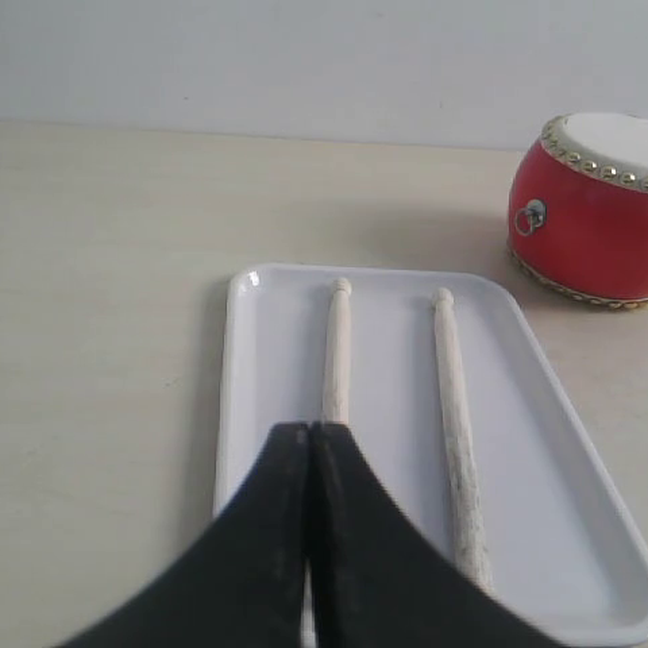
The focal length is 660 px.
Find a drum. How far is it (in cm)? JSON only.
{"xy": [616, 216], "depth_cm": 42.9}
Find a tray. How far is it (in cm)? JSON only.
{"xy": [393, 404], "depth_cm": 37.7}
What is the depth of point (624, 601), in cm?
29.2
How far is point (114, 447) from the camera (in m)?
0.33
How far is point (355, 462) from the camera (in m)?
0.10
